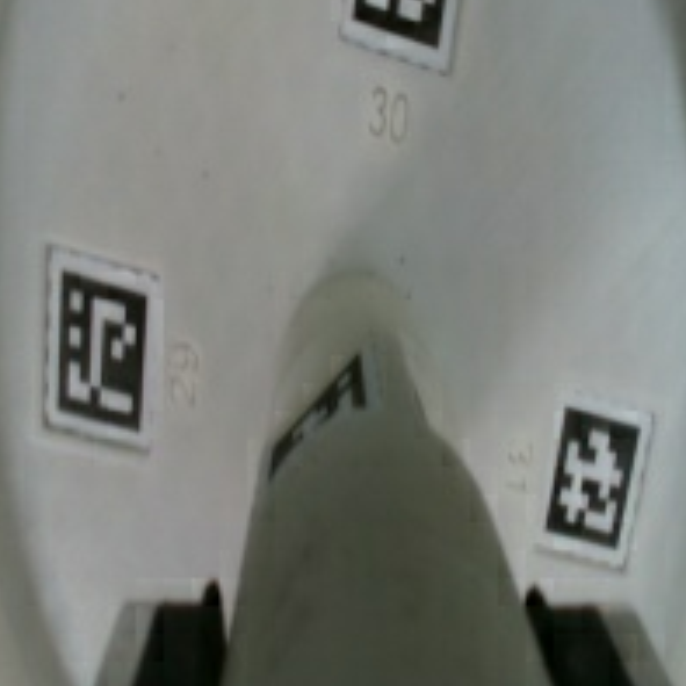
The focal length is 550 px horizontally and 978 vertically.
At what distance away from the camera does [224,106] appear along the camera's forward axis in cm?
12.5

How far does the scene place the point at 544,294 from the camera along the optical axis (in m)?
0.14

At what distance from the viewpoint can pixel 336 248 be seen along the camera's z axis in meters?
0.13

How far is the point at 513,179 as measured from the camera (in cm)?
13.1

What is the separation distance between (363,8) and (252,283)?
0.145ft

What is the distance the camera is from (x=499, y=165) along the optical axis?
130mm

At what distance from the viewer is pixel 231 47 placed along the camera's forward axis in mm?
123

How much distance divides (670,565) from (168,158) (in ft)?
0.46

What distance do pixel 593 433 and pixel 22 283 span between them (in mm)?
142

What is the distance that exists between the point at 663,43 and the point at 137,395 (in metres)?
0.13

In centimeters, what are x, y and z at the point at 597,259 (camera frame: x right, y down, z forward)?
(6.2, -1.1, 13.5)

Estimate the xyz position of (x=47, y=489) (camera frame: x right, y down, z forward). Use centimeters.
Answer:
(-7.5, 2.1, 13.8)

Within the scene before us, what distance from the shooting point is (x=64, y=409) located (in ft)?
0.44

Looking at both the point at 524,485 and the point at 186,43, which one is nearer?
the point at 186,43

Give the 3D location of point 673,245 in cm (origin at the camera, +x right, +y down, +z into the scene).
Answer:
(8.0, -1.3, 13.5)

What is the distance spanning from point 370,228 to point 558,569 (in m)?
0.07

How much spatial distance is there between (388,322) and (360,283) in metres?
0.01

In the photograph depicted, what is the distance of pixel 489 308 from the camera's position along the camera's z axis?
136 millimetres

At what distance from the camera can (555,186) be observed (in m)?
0.13
